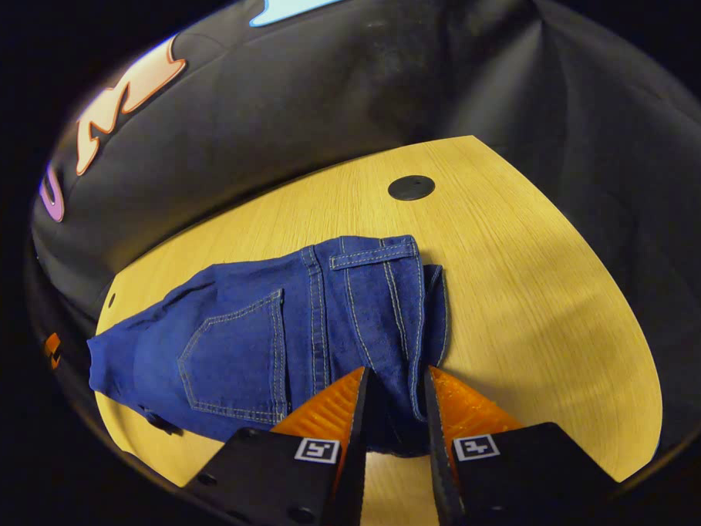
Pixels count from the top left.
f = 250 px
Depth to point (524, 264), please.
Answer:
0.158 m.
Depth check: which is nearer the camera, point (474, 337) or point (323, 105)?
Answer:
Point (474, 337).
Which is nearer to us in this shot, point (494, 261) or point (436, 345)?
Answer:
Point (436, 345).
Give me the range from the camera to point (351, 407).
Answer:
0.090 m.
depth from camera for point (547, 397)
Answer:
0.092 m.
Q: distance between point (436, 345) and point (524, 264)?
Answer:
0.105 m.
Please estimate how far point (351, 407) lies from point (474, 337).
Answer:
0.095 m.
